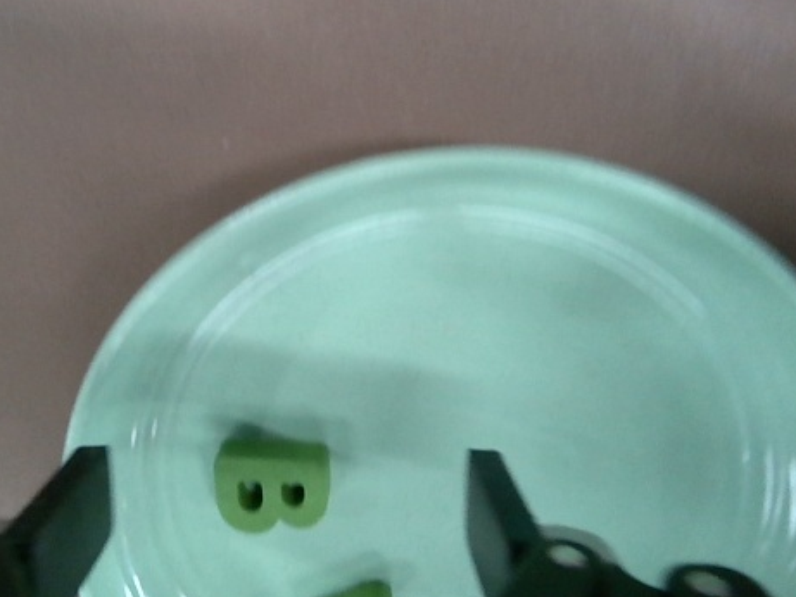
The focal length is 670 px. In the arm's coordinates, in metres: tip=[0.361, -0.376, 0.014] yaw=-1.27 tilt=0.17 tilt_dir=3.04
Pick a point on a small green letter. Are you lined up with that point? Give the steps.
Small green letter: at (273, 482)
Going straight down, the gripper lands at: (294, 461)
Offset right in the image ≈ -0.006 m
Offset up in the image ≈ -0.006 m
Image right, in the arm's axes = (cos(yaw), sin(yaw)) = (cos(-1.27), sin(-1.27)) = (0.296, -0.955)
Image up, in the arm's axes = (-sin(yaw), cos(yaw)) = (0.955, 0.296)
Move = offset right × image right + offset up × image up = -0.006 × (0.296, -0.955) + (-0.006) × (0.955, 0.296) = (-0.008, 0.004) m
New position = tip + move = (0.361, -0.376) + (-0.008, 0.004) = (0.353, -0.372) m
Length of the move = √((-0.008)² + 0.004²) = 0.009 m
Lined up (within 0.02 m)? 0.009 < 0.02, so yes
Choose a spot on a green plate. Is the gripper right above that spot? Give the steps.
Green plate: at (411, 309)
Going straight down, the gripper lands at: (294, 461)
Offset right in the image ≈ 0.031 m
Offset up in the image ≈ 0.042 m
Image right, in the arm's axes = (cos(yaw), sin(yaw)) = (cos(-1.27), sin(-1.27)) = (0.296, -0.955)
Image up, in the arm's axes = (-sin(yaw), cos(yaw)) = (0.955, 0.296)
Move = offset right × image right + offset up × image up = 0.031 × (0.296, -0.955) + 0.042 × (0.955, 0.296) = (0.049, -0.017) m
New position = tip + move = (0.361, -0.376) + (0.049, -0.017) = (0.410, -0.393) m
Length of the move = √(0.049² + (-0.017)²) = 0.052 m
Lined up (within 0.02 m)? 0.052 ≥ 0.02, so no
